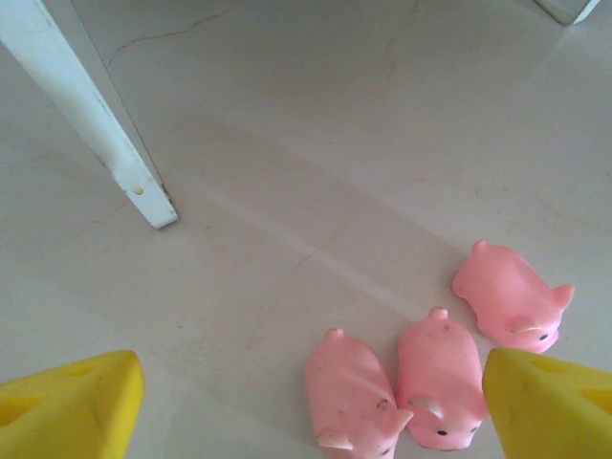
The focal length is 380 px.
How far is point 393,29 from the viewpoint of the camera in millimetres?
235

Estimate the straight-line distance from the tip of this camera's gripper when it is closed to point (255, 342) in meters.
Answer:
0.067

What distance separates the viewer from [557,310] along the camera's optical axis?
14.2 cm

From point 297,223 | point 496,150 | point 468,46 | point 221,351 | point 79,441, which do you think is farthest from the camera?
point 468,46

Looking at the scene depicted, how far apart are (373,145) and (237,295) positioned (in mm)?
104

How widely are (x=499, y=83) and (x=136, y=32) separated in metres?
0.218

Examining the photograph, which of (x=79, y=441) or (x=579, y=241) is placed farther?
(x=579, y=241)

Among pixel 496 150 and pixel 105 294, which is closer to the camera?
pixel 105 294

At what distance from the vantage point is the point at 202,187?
183 mm

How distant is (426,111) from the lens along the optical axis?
0.209m

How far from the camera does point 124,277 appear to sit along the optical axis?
0.164 metres

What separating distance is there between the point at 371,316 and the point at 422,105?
0.124 metres

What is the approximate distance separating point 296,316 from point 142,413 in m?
0.070

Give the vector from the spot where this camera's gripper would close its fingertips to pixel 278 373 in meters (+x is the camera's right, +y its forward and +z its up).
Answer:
(-0.013, 0.058, -0.023)

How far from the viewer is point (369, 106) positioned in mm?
209

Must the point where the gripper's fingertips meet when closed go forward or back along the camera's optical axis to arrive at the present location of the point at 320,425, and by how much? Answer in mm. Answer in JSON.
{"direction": "forward", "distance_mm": 32}

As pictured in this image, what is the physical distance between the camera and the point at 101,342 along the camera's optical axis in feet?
0.500

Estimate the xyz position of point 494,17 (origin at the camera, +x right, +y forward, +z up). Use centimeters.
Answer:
(12.4, 24.4, 13.9)

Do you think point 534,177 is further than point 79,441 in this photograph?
Yes

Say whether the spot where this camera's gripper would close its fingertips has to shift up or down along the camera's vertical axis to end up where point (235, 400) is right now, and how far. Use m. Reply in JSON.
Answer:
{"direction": "down", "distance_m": 0.032}

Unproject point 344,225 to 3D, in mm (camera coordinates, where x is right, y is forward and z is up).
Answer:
(18, 179, 2)

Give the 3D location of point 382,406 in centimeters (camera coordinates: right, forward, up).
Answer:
(2.6, 12.6, -6.0)

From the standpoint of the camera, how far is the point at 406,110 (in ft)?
0.686

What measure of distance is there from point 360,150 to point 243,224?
0.073 meters

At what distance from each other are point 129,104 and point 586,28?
28.9 centimetres

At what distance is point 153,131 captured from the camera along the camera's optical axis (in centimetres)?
19.5

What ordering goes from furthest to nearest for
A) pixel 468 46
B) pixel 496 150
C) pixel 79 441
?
pixel 468 46 → pixel 496 150 → pixel 79 441
